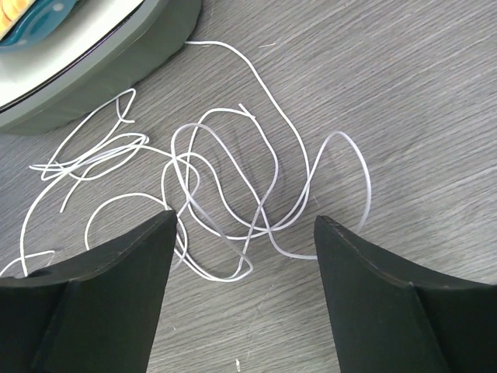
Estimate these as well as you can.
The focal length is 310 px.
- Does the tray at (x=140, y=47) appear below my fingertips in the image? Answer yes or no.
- no
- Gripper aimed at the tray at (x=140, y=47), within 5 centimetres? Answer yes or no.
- no
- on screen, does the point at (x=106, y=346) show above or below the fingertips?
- below
